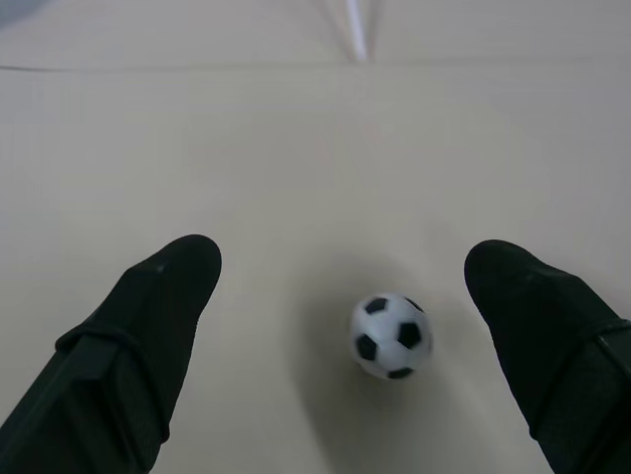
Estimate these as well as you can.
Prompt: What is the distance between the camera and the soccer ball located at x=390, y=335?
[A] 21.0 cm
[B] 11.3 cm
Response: B

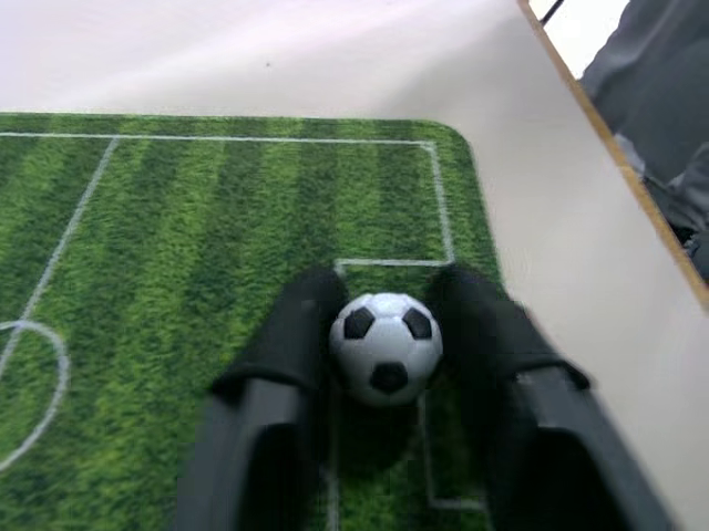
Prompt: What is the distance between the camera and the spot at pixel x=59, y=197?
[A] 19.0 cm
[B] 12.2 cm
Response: B

